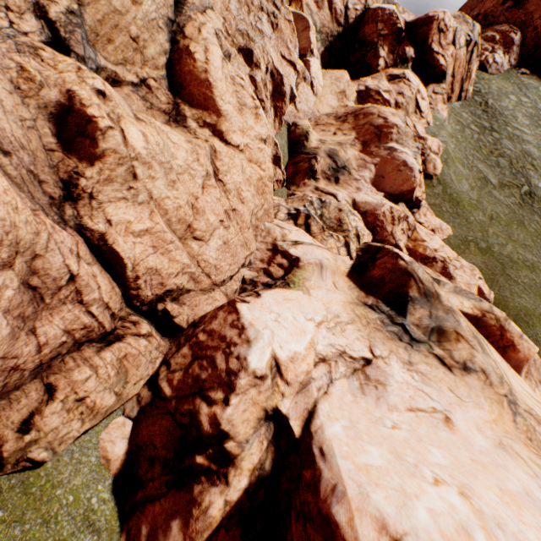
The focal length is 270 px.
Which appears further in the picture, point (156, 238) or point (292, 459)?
point (156, 238)

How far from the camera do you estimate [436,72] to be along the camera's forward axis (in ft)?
71.4

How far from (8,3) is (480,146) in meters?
27.7

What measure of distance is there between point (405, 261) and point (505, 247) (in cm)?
1214

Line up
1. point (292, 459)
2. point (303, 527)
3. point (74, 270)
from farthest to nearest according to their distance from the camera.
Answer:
point (74, 270) → point (292, 459) → point (303, 527)

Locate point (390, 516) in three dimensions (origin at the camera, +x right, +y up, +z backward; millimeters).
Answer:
(1487, -3042, -3340)

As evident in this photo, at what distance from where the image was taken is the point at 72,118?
16.6ft

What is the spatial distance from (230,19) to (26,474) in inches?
568

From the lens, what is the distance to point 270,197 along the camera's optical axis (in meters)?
9.30

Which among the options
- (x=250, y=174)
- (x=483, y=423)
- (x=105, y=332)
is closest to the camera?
(x=105, y=332)

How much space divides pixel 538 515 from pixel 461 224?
1615cm

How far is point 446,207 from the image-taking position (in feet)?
55.9

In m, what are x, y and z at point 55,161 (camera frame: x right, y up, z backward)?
(-4.05, 2.05, -5.09)

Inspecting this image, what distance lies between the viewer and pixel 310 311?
294 inches

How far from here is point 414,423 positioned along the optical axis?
18.8 ft

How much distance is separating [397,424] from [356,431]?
122 centimetres

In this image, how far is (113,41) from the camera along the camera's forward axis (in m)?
5.94

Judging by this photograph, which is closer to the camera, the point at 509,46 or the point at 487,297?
the point at 487,297

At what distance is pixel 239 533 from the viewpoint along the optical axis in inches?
173

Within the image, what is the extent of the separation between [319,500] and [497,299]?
52.4ft

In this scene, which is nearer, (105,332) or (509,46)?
(105,332)

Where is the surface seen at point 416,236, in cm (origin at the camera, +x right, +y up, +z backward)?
(747, 175, -1386)

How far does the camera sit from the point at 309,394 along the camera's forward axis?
562 centimetres
